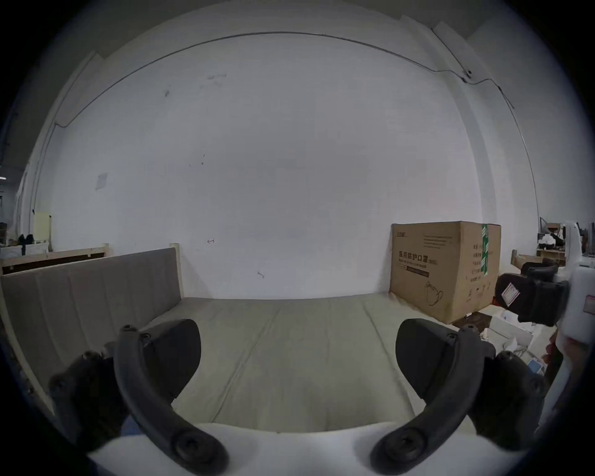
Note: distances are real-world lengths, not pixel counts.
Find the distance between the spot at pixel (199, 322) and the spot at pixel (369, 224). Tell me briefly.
That's roughly 47.0 inches.

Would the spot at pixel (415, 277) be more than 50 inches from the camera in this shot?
No

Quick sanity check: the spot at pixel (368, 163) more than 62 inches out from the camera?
No

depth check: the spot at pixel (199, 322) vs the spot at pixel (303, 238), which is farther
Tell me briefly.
Probably the spot at pixel (303, 238).

